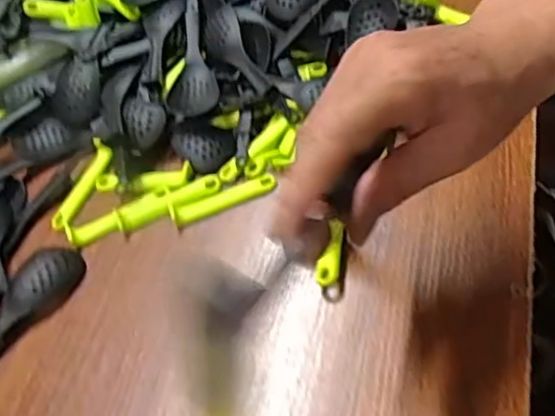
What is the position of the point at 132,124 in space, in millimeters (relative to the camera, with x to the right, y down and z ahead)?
(-109, -63, 504)

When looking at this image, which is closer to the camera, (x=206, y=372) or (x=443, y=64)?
(x=443, y=64)

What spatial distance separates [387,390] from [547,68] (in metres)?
0.187

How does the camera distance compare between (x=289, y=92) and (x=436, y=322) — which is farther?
(x=289, y=92)

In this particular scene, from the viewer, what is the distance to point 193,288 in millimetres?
431

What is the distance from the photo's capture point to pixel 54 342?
0.433m

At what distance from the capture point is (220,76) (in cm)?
52.4

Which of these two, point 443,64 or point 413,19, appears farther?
point 413,19

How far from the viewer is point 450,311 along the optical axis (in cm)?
38.0

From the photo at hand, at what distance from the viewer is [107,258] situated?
18.21 inches

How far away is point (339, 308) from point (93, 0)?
35.1cm

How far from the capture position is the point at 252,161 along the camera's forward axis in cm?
47.8

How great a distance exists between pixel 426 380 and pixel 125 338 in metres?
0.186

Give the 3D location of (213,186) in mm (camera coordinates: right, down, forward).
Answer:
(-45, -15, 474)

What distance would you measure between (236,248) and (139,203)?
0.291 ft

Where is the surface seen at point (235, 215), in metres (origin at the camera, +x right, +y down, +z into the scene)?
(-0.029, 0.005, 0.460)

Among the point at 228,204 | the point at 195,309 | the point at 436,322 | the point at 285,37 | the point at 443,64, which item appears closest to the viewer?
the point at 443,64

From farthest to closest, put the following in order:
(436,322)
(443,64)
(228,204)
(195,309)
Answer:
(228,204) > (195,309) > (436,322) > (443,64)

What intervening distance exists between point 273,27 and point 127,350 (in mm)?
270

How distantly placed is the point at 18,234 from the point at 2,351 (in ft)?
0.296

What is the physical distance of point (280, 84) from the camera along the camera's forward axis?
48.9 centimetres

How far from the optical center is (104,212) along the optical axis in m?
0.485

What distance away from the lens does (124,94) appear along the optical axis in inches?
20.57
